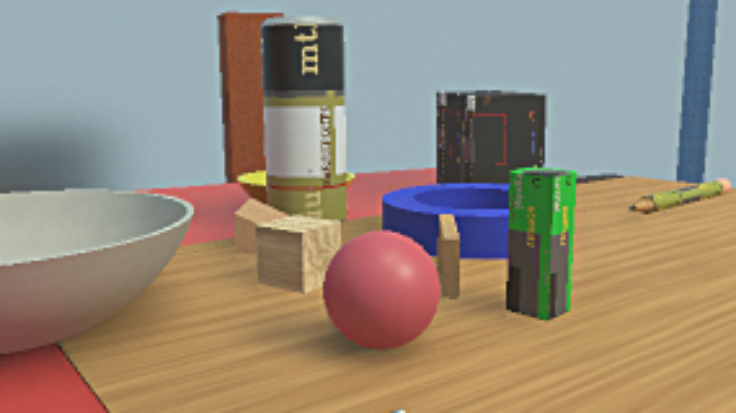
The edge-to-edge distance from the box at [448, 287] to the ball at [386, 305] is 4.1 cm.
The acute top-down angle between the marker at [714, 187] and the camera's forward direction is 50°.
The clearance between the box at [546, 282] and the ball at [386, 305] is 4.3 cm.
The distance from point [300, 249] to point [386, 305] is 9.3 cm.
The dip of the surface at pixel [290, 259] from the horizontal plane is 90°.
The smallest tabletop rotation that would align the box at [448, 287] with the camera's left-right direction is 87°.
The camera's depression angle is 11°.
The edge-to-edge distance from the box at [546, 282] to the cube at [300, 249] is 8.7 cm.
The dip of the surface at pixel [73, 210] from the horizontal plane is 62°.
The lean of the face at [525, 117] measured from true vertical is 0°.
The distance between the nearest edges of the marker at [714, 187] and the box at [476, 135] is 6.7 cm.
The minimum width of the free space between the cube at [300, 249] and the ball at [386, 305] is 5.0 cm.
